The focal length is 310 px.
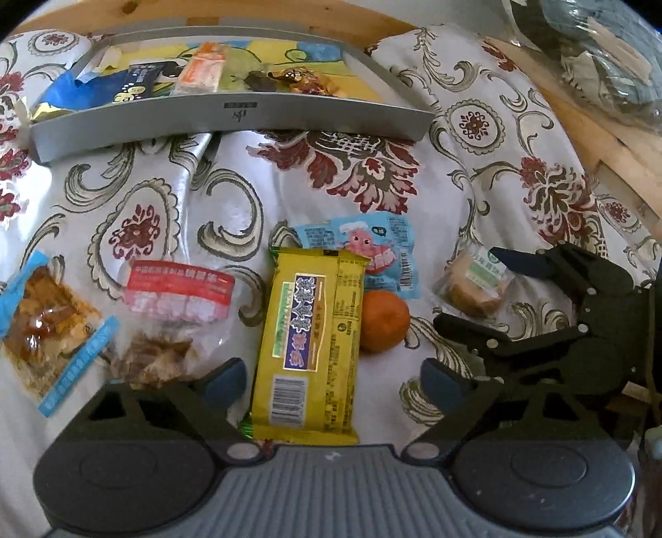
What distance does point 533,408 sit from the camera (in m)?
0.068

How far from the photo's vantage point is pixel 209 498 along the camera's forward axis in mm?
43

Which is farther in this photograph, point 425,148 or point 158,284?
point 425,148

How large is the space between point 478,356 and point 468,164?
0.218m

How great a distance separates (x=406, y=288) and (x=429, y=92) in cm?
24.0

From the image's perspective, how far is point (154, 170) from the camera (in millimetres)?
173

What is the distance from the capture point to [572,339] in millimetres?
138

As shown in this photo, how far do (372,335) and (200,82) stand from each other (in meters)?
0.224

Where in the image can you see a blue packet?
(372,243)

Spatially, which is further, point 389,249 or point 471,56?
point 471,56

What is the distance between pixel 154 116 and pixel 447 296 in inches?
9.81

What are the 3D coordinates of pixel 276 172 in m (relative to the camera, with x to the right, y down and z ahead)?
(-0.040, -0.080, 0.201)

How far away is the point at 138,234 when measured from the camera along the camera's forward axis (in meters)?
0.147

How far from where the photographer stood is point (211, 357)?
5.01 inches

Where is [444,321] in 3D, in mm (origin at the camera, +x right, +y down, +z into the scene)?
(71, 22, 187)

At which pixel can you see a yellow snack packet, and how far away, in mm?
(310, 344), 151 mm

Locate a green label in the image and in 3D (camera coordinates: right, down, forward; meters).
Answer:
(483, 271), at (0.109, -0.012, 0.207)

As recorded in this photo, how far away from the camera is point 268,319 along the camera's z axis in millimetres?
156

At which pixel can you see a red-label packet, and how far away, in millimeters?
(177, 294), 134 millimeters

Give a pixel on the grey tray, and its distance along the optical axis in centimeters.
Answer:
(231, 120), 19.1 centimeters

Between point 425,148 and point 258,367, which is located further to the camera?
point 425,148

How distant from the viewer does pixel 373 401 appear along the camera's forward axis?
15.4cm
